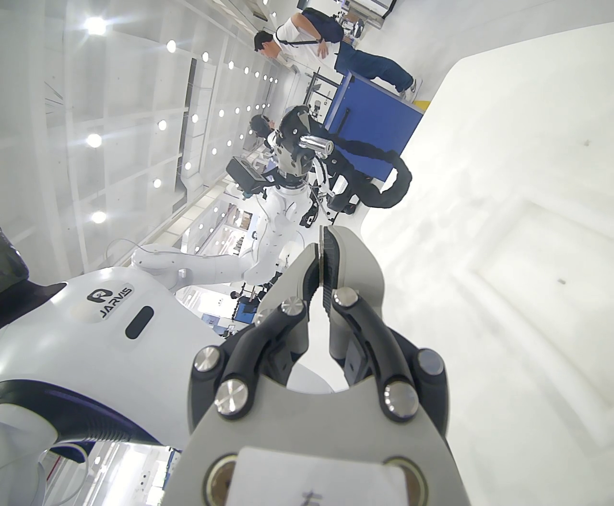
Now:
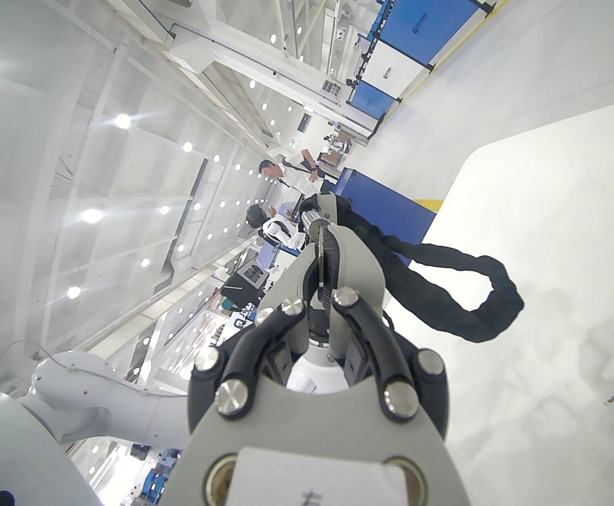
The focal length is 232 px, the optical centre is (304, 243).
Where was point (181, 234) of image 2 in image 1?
[184, 150]
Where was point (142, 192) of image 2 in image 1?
[135, 108]
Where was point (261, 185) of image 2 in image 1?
[260, 86]
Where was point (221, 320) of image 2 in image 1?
[240, 233]
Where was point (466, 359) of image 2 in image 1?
[407, 236]
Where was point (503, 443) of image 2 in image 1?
[414, 279]
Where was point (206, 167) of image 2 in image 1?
[195, 69]
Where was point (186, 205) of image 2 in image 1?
[183, 118]
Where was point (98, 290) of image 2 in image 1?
[120, 212]
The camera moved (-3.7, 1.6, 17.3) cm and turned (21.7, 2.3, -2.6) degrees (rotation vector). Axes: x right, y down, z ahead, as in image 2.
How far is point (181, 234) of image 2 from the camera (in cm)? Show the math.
In image 1: (184, 150)
Lens distortion: small
Corrected for the turn = (184, 150) rotated by (-21.7, -2.3, 2.6) degrees = (184, 236)
Shift in x = 184 − 181 = 3 px, too small to triangulate
Estimated depth ≈ 519.6 cm
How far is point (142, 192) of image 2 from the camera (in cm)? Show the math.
In image 1: (135, 108)
Lens distortion: too large to triangulate
Estimated depth ≈ 380.8 cm
